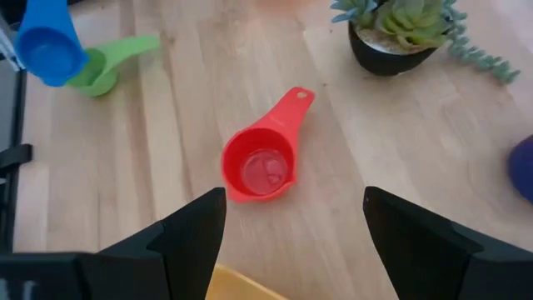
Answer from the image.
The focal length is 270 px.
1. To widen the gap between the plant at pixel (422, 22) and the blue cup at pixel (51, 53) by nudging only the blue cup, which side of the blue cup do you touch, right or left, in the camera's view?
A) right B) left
A
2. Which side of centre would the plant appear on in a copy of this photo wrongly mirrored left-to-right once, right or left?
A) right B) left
B
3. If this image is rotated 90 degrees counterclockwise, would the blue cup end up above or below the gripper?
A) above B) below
B
